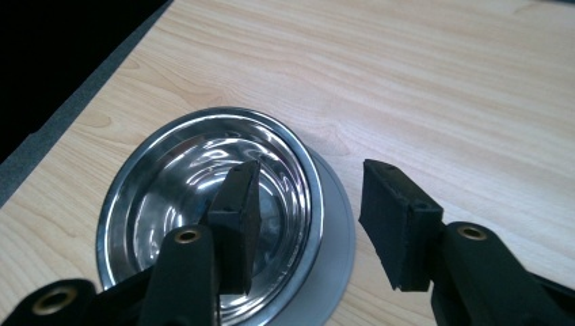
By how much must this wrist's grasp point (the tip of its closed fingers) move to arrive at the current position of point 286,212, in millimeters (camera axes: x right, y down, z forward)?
(-9, 25, 73)

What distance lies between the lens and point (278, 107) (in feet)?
0.809

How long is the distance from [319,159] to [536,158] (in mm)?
145

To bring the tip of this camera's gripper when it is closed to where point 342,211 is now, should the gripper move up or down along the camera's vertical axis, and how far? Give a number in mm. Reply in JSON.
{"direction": "down", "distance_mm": 26}

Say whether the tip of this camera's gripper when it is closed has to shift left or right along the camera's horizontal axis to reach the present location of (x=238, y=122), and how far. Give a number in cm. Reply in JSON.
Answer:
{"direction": "left", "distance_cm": 3.9}

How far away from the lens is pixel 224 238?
0.073m

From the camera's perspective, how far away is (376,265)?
0.615ft

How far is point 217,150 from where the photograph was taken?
0.197 metres

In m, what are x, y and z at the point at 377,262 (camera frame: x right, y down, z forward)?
(0.058, 0.064, 0.188)

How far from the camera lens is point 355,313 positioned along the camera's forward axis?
0.179 metres

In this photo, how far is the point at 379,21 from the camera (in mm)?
264

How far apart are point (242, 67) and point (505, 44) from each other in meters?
0.218

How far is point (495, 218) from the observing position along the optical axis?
7.34 inches

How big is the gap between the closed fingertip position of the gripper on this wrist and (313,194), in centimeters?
4.6

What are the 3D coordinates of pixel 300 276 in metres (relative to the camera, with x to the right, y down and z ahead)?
(0.006, 0.054, 0.141)

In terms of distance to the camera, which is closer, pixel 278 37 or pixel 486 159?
pixel 486 159

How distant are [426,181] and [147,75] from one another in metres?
0.267

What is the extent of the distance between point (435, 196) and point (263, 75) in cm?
17.0

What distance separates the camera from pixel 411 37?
0.252m

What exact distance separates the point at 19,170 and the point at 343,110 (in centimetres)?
120.4

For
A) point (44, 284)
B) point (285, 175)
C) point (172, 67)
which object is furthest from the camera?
point (172, 67)

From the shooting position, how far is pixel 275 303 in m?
0.137

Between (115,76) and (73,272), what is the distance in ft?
0.607

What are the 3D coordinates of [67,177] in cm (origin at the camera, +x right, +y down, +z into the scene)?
(-19.4, 1.3, 25.8)

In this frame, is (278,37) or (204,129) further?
(278,37)

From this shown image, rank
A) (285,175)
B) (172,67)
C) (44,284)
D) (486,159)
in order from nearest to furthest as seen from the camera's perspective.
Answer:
1. (285,175)
2. (486,159)
3. (44,284)
4. (172,67)

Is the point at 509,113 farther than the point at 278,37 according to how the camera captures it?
No
